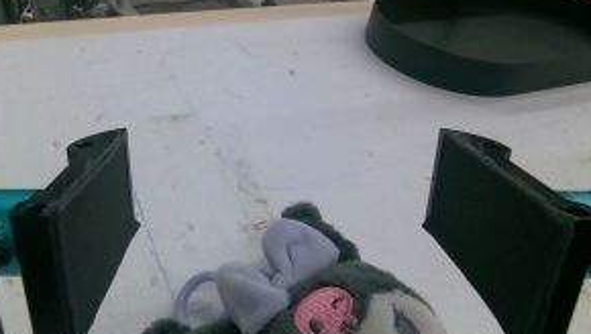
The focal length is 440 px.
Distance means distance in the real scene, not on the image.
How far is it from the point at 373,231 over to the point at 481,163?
roughly 14.1 centimeters

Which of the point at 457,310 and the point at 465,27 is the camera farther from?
the point at 465,27

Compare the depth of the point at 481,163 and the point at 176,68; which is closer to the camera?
the point at 481,163

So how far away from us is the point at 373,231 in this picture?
roughly 23.3 centimeters

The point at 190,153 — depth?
roughly 25.2 centimeters

